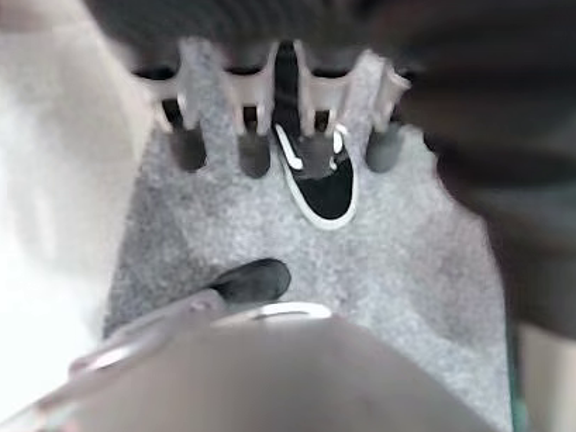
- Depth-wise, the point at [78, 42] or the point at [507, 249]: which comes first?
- The point at [507, 249].
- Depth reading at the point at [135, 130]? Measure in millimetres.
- 657 millimetres.
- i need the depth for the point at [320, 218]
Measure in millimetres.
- 632 millimetres.
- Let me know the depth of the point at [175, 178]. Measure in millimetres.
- 651 millimetres.
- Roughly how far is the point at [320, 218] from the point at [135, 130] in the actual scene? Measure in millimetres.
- 294 millimetres.
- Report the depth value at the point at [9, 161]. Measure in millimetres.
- 634 millimetres.
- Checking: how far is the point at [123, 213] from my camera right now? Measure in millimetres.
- 637 millimetres.
